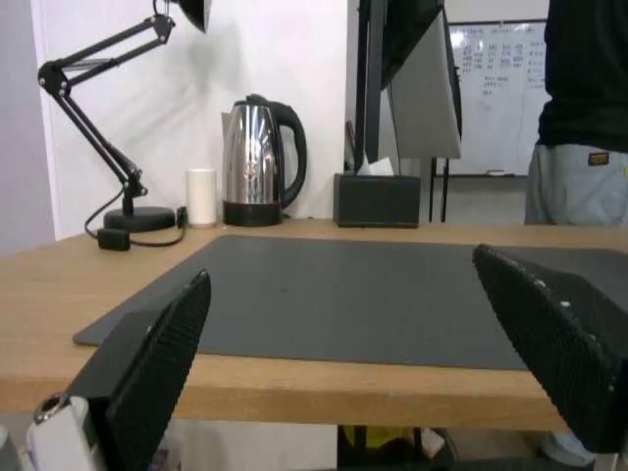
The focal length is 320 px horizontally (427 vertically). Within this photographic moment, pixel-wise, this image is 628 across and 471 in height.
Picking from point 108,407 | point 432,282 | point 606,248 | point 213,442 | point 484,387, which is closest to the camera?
point 108,407

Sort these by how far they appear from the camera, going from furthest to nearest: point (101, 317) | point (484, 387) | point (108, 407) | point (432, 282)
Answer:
point (432, 282) > point (101, 317) > point (484, 387) > point (108, 407)

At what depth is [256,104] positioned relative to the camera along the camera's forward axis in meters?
0.742

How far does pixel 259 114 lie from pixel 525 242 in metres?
0.617

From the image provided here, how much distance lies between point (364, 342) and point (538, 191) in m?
1.263

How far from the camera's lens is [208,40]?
83.5 centimetres

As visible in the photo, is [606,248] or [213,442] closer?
[606,248]

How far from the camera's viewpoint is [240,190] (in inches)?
29.29

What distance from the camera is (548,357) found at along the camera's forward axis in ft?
0.280

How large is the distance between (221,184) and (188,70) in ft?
0.791

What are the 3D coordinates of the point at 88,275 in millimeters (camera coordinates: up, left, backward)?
(-33, 296, -420)

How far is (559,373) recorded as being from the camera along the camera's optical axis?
0.267 ft

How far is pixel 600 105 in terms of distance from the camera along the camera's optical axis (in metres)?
1.003

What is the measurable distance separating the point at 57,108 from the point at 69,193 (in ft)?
0.587

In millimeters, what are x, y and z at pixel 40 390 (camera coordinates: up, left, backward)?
(-77, 188, -220)

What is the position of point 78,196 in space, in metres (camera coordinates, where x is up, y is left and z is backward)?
(0.098, 0.681, -0.924)

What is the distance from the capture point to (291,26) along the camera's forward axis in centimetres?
81.7

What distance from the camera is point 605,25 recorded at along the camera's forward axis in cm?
96.7

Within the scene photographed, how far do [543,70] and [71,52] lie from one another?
2.986 metres

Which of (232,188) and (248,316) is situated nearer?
(248,316)

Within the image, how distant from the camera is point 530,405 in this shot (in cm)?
21.0

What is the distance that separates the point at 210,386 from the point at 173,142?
0.792 meters

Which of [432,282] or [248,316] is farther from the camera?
[432,282]
